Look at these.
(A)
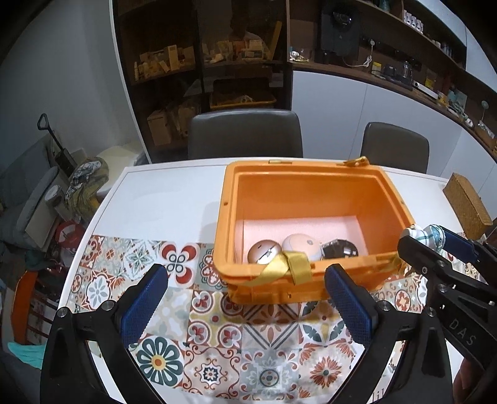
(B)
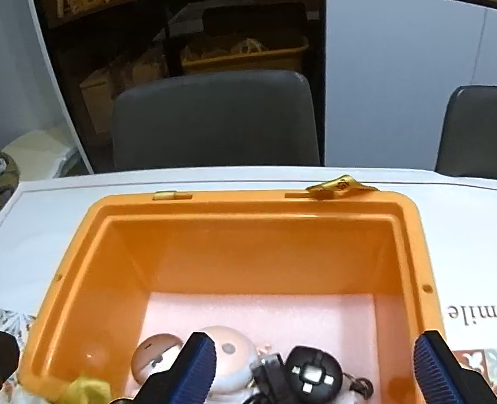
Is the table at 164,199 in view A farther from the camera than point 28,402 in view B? Yep.
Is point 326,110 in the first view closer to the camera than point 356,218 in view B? Nope.
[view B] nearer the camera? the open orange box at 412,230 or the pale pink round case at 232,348 open orange box
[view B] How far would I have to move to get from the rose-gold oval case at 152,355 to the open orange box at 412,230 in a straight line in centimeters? 25.7
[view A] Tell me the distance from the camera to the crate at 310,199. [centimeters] 34.6
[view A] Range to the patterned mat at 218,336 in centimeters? 25.9
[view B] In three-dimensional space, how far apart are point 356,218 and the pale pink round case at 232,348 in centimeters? 15.4
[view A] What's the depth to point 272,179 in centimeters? 31.3
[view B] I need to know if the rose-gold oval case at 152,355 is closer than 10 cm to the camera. Nope.
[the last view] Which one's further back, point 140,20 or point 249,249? point 140,20
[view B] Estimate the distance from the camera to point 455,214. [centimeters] 43.3
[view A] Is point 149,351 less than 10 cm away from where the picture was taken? Nope.
